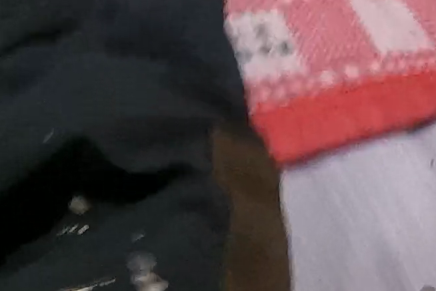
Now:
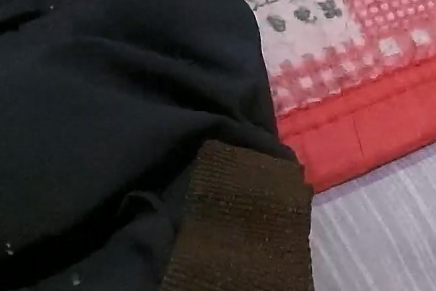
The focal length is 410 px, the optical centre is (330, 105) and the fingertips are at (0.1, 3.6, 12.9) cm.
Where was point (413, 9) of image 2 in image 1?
[346, 52]
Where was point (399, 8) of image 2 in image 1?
[336, 51]
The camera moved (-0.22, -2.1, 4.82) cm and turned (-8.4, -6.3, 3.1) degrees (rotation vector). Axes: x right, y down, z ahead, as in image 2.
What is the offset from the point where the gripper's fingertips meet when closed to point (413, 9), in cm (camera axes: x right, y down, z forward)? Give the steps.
Same point in image 1: (346, 52)
Lens distortion: small
Corrected for the turn = (346, 52) rotated by (8.4, 6.3, -3.1) degrees = (388, -14)
Shift in x = 388 - 413 = -25 px
Pixels from centre = 388 - 330 = 58 px
Depth = (focal length × move right - pixels from centre × move ahead) / shift = (410 × (-0.22) - 58 × 4.82) / (-25) = (-90.2 - 279.56) / (-25) = -369.76 / (-25) = 14.8 cm
Right of the camera ≈ 3.1 cm
Down from the camera ≈ -3.6 cm
Offset = (right, down, depth) - fingertips = (3.1, -3.6, 14.8) - (0.1, 3.6, 12.9) = (3.0, -7.2, 1.9) cm
Between the fingers? no
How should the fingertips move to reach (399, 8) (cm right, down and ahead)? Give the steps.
Same point in image 1: (336, 51)
Lens distortion: too large to triangulate
Depth by eye ≈ 14.4 cm
Right of the camera = (x - centre x) × depth / focal length = (399 - 330) × 14.4 / 410 = 2.4 cm
Down from the camera = (y - centre y) × depth / focal length = (8 - 105) × 14.4 / 410 = -3.4 cm
Offset = (right, down, depth) - fingertips = (2.4, -3.4, 14.4) - (0.1, 3.6, 12.9) = (2.3, -7.0, 1.5) cm
Between the fingers? no
